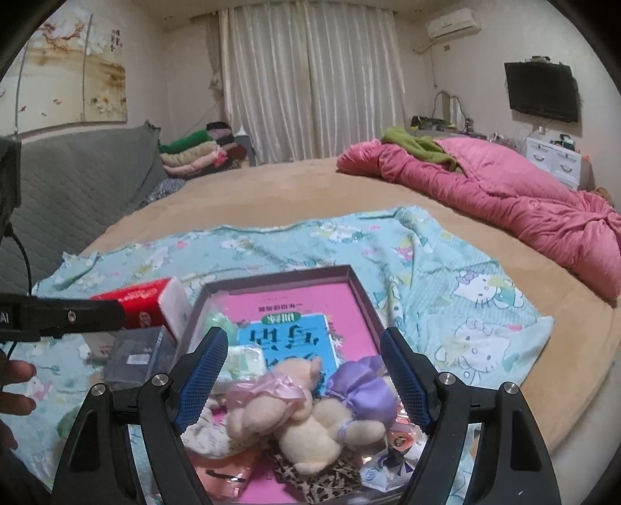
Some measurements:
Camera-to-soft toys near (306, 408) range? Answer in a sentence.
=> I'd estimate 145 mm.
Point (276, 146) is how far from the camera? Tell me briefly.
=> Roughly 2546 mm from the viewpoint.
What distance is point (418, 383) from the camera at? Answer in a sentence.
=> It's 71 mm away.
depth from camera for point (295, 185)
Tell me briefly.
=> Maybe 957 mm.
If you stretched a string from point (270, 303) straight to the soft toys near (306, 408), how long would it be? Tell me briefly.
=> Looks like 199 mm.
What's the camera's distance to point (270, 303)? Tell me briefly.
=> 332 mm, roughly.
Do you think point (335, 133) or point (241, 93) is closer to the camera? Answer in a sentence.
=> Point (241, 93) is the nearer one.
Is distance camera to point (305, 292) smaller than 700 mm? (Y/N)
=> Y
